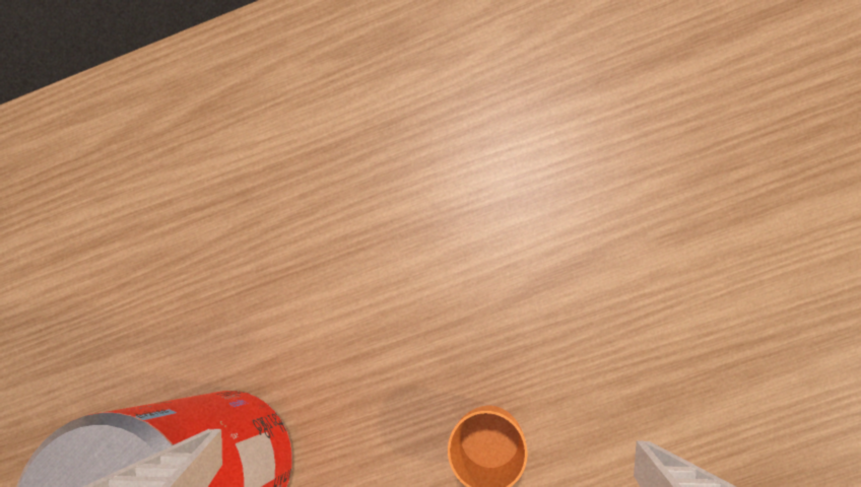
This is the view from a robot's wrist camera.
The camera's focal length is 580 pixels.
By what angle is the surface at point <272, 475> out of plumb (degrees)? 0 degrees.
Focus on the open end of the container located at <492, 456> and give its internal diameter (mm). 34 mm.
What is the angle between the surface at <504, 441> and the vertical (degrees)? 90 degrees.
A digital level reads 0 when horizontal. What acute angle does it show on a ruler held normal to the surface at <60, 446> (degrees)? 90 degrees.
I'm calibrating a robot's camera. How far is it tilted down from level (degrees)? 78 degrees.
